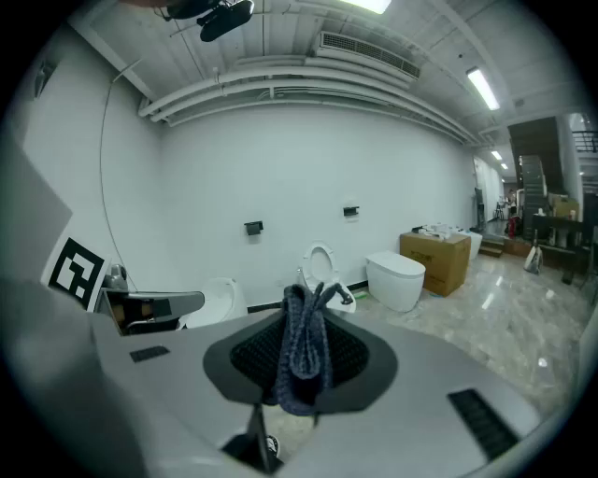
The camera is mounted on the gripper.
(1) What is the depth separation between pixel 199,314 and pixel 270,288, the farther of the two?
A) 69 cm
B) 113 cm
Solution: A)
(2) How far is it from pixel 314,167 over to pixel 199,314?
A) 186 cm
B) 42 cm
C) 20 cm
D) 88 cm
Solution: A)
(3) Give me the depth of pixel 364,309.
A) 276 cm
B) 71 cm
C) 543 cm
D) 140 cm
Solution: D)
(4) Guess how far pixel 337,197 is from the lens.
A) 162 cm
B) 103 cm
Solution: A)
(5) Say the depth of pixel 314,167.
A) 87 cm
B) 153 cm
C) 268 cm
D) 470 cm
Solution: B)
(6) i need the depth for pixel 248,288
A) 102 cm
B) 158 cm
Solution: B)
